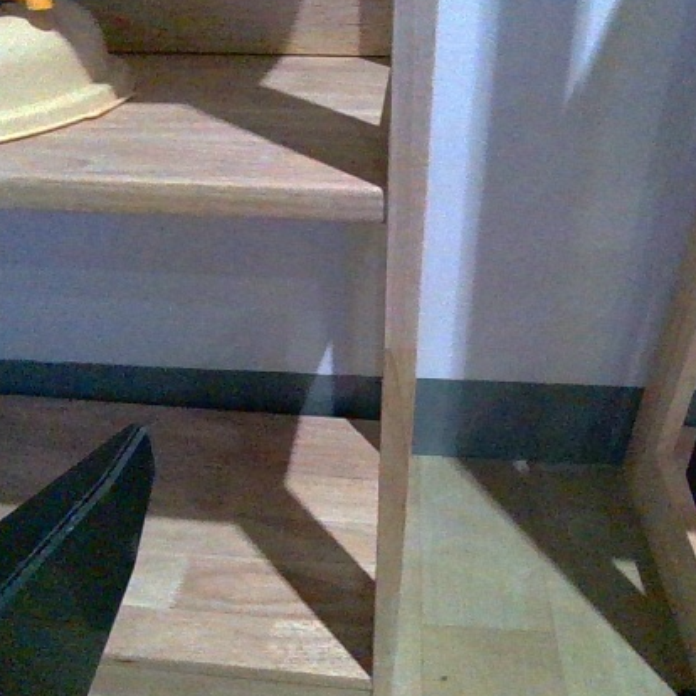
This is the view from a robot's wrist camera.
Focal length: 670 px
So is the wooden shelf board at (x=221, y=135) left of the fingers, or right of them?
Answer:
Left
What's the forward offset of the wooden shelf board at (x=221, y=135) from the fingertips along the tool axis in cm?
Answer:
About 29.3 cm
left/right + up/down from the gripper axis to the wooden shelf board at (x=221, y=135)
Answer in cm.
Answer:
8.4 cm left; 3.0 cm down
